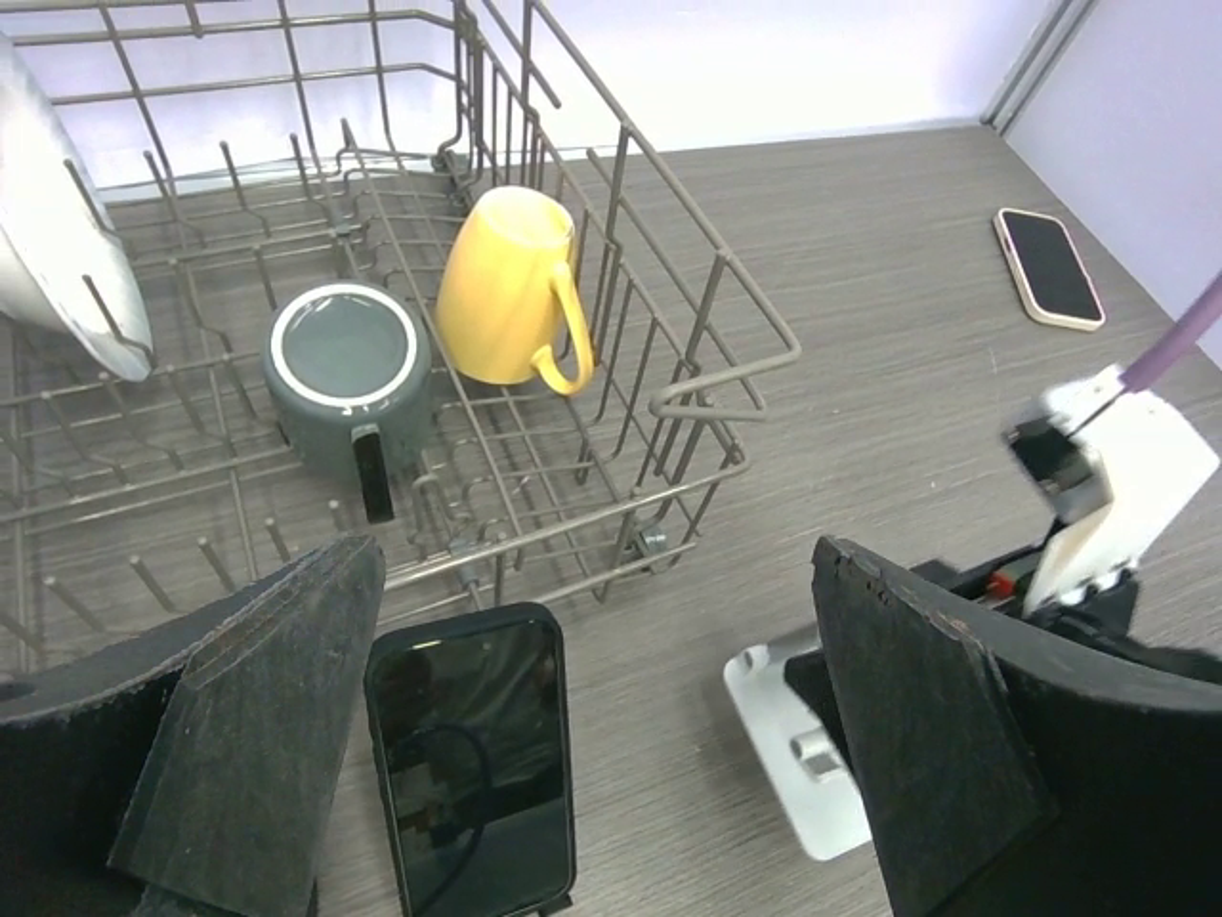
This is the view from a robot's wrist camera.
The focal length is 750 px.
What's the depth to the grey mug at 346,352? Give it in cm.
38.0

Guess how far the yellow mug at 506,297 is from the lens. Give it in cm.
43.4

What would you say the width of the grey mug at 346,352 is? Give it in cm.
7.7

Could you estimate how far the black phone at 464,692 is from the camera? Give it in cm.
27.9

